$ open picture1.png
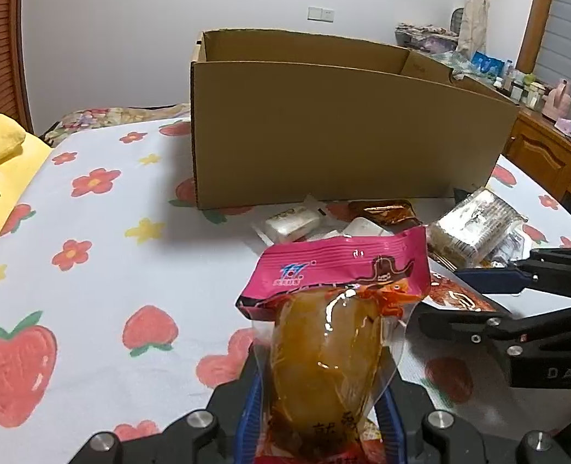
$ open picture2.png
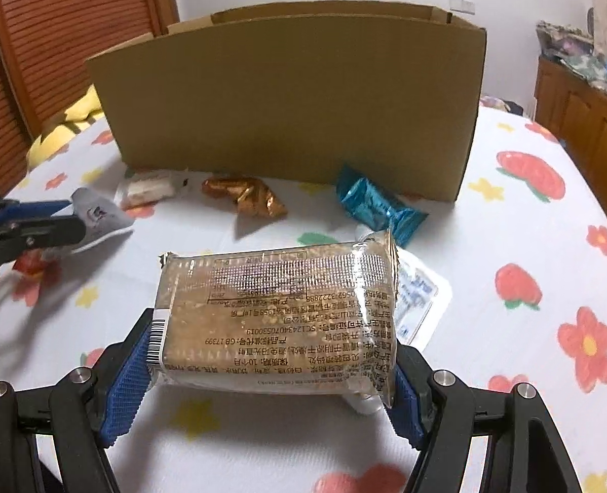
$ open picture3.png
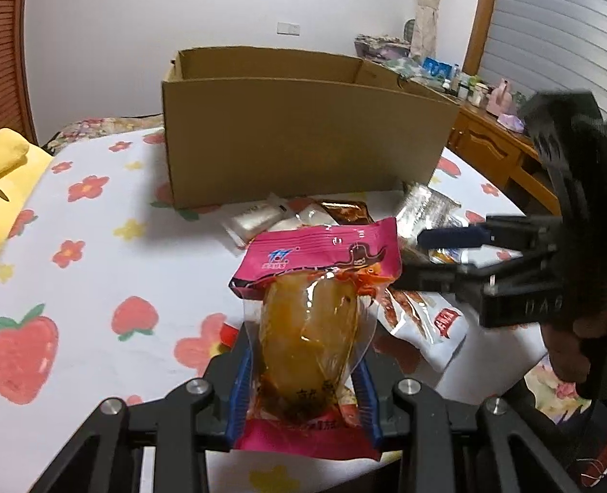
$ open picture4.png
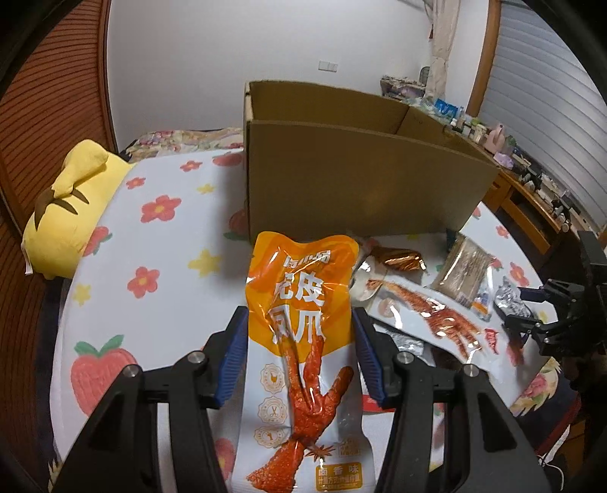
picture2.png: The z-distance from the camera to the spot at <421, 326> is 14.4 centimetres.
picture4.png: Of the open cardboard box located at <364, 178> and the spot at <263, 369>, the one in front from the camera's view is the spot at <263, 369>.
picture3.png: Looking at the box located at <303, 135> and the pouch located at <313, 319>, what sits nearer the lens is the pouch.
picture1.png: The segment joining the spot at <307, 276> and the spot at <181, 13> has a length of 208.4 centimetres.
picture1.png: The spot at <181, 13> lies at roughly 161.0 centimetres from the camera.
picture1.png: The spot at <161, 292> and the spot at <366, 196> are 19.7 centimetres apart.
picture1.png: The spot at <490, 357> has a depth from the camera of 17.8 centimetres.
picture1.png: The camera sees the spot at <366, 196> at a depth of 30.4 centimetres.
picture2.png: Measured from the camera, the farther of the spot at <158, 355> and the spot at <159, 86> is the spot at <159, 86>.
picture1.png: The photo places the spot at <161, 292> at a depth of 20.5 centimetres.
